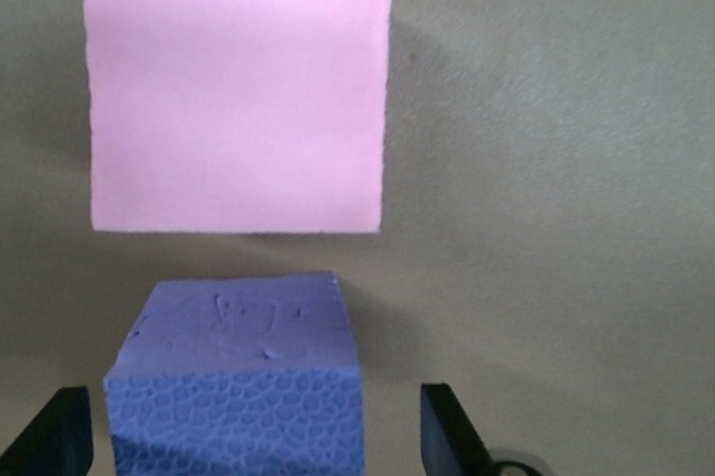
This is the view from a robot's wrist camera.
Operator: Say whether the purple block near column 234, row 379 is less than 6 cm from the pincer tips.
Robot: yep
